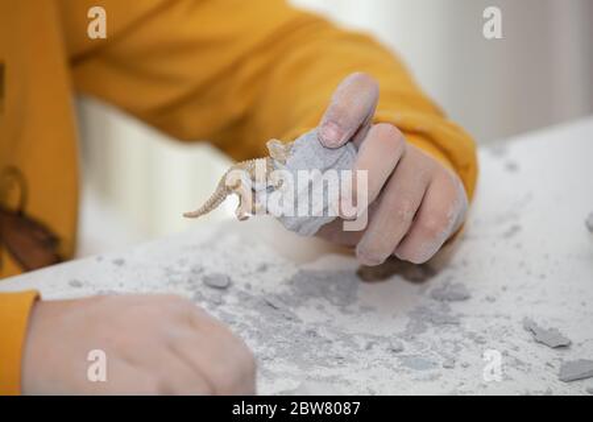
Q1. Give me the range from the camera to the plaster debris at column 314, row 186. No need to be exact.
A1. 40 cm

Q2. From the camera, how far is the small stone chip at column 546, row 334? No need to be exact.
A2. 41 cm

Q3. Relative to the camera, is the surface at column 410, row 99 farther off than the surface at column 293, row 286?
A3. Yes

Q4. What distance is there between the surface at column 583, row 259 and the small stone chip at column 546, row 334? No need to be exact.
A4. 6 cm

Q5. For this image, determine the depth of the surface at column 401, row 100. No need to be exact.
A5. 51 cm

Q6. Give the depth of the surface at column 583, row 259 relative to the camera. No need to be exact.
A6. 46 cm

